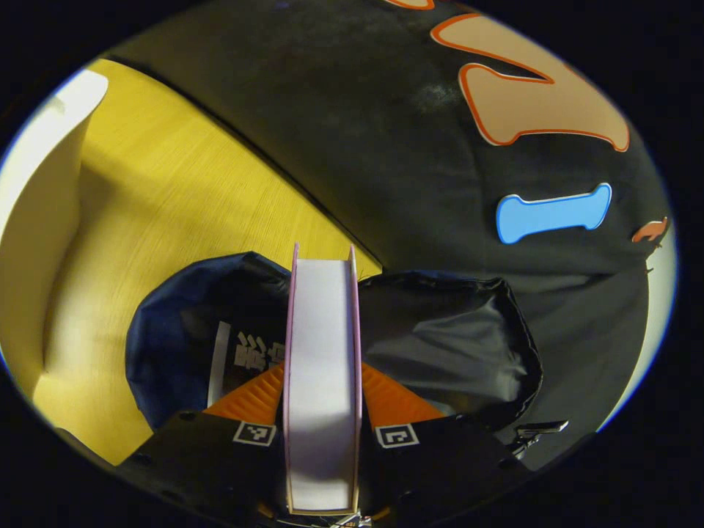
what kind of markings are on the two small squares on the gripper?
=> They have black and white blocky patterns, like fiducial tags.
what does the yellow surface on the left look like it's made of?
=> It looks like wood or a wood-effect laminate.
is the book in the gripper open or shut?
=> The book is shut.
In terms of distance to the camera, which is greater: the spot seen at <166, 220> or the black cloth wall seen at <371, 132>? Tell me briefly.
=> My answer is the black cloth wall.
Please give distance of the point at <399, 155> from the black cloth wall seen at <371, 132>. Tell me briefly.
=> Looks like 5.2 cm.
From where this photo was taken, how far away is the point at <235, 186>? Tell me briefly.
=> Its depth is about 28.9 cm.
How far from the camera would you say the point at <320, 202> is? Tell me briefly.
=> I'd estimate 41.1 cm.
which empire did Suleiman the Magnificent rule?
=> The Ottoman Empire
